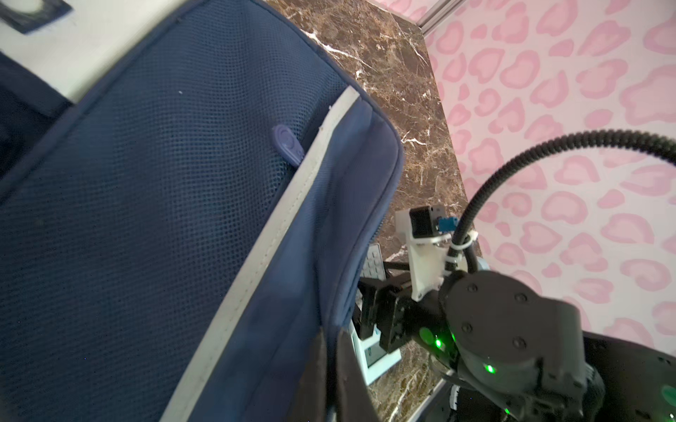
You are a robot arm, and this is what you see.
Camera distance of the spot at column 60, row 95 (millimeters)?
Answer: 103 mm
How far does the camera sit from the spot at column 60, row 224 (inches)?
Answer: 3.6 in
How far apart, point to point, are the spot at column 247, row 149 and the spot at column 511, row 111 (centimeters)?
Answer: 67.6 cm
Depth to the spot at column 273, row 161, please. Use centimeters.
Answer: 11.4 cm
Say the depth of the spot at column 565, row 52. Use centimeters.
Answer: 47.7 cm
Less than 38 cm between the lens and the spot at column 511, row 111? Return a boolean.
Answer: false
